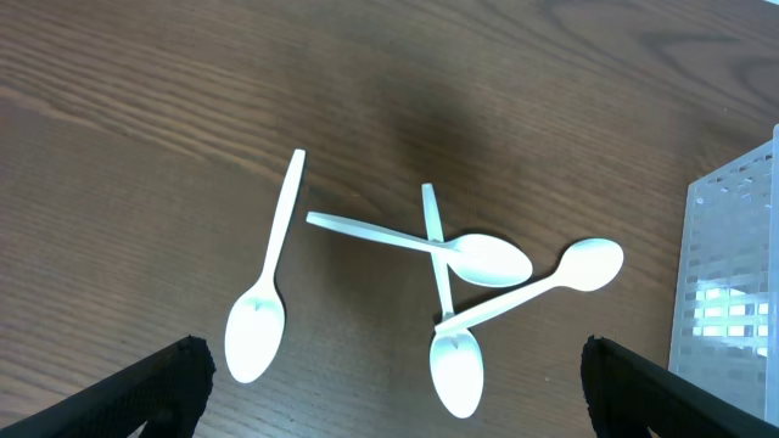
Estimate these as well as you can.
Should the TCP slide left or right to align with the spoon located at [256, 320]?
left
how far away is the spoon located at [256, 320] from the camera in this shot
Answer in inches. Leave out the unit.
10.4
